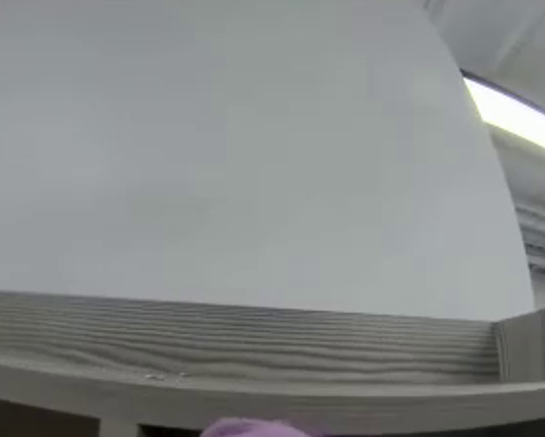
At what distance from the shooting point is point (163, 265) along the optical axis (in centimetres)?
20.7

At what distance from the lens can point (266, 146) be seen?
28.4cm

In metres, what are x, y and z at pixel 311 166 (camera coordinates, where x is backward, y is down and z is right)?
(-0.281, -0.049, 0.036)

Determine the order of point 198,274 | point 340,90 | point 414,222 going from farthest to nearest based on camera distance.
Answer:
point 340,90
point 414,222
point 198,274

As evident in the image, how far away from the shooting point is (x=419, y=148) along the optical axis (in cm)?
33.0

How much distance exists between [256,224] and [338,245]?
0.069 m

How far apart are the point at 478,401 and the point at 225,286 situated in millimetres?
168

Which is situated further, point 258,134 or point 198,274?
point 258,134

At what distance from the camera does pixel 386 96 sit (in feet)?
1.212

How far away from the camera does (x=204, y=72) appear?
33.3cm

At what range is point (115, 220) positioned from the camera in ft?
0.724

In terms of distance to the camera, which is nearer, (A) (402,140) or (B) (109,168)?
(B) (109,168)

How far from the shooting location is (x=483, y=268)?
0.264 m

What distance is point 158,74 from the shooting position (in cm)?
32.3

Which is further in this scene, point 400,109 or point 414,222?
point 400,109

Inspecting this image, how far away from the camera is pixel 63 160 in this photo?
24.6 cm

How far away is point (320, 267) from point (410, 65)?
0.381 metres

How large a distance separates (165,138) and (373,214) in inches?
7.90

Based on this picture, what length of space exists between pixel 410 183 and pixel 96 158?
0.987 feet

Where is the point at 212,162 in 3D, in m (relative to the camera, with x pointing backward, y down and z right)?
(-0.265, -0.051, -0.052)

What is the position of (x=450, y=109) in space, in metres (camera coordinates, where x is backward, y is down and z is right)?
(-0.393, -0.161, 0.244)

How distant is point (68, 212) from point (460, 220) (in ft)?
1.212

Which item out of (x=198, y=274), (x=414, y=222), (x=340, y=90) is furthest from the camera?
(x=340, y=90)
